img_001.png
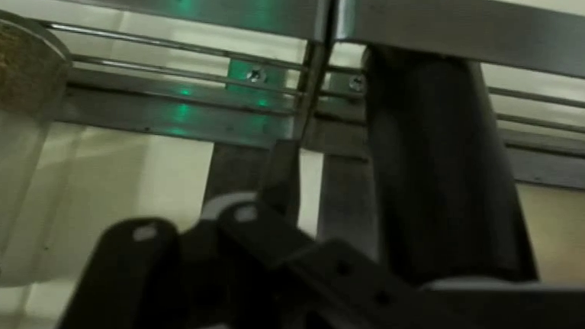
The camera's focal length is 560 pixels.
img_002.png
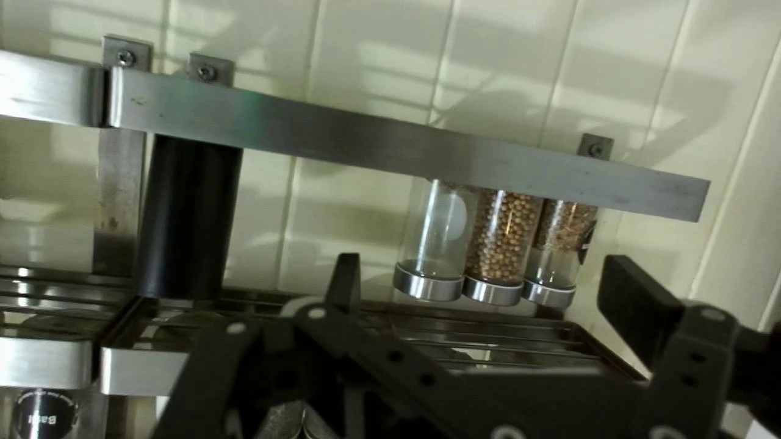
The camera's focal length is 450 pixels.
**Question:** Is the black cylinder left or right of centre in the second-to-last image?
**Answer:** Right.

